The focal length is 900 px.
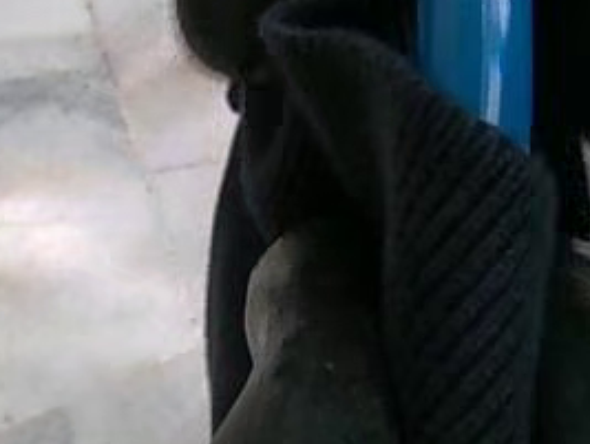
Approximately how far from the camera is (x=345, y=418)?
2.35 inches

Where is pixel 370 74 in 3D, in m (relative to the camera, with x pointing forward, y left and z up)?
(0.070, -0.006, 0.011)

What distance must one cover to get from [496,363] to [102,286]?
2.760 ft

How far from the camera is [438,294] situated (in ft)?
0.194

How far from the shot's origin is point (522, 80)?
7.3 cm

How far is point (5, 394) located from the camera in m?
0.821

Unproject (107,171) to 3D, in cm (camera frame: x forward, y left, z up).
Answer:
(92.7, 18.9, 5.1)

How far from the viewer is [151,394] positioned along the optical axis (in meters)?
0.832

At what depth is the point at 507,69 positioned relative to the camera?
71mm

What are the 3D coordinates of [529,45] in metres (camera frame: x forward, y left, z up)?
(0.075, -0.020, 0.015)

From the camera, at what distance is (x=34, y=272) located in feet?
2.867

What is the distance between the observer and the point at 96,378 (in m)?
0.833

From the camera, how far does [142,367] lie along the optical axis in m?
0.843
